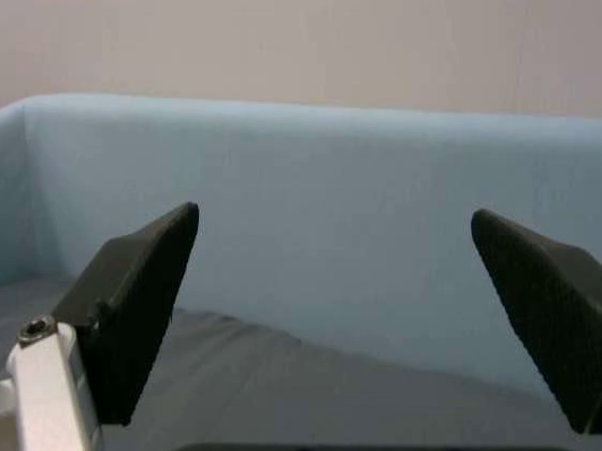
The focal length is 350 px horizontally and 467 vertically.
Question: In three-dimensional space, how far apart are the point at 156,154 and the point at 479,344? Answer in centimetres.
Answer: 75.2 centimetres

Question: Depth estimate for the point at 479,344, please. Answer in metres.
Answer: 0.649 metres

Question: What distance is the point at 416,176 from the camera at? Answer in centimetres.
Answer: 63.2 centimetres

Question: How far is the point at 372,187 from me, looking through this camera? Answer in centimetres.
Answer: 66.1 centimetres

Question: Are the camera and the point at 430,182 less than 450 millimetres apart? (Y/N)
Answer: N

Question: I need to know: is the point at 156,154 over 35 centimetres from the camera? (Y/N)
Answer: Y

